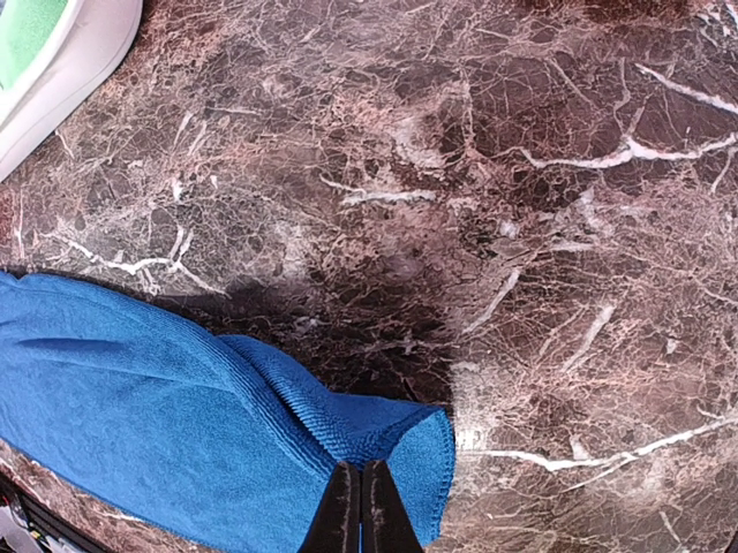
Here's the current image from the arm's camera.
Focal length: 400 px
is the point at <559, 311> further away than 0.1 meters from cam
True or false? true
